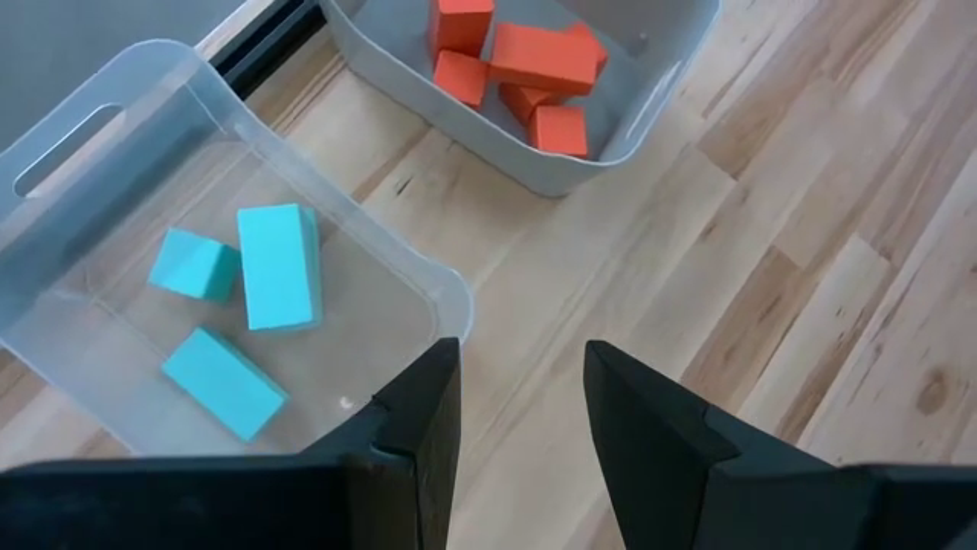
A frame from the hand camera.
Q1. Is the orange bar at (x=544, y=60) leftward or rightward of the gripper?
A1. Right

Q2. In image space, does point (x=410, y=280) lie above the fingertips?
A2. Yes

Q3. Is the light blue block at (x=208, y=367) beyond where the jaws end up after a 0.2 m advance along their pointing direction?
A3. No

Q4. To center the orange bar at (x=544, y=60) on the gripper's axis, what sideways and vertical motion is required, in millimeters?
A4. Right by 18 mm and up by 77 mm

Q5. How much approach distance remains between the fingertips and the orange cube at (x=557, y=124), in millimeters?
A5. ~208 mm

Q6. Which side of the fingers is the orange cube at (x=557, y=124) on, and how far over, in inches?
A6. Right by 1.1 in

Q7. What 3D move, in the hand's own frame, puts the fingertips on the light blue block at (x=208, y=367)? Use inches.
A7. Left by 6.2 in, down by 3.0 in and forward by 5.0 in

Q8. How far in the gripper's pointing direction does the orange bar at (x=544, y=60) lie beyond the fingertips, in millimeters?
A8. ~206 mm

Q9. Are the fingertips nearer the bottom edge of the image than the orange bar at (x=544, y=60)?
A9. Yes

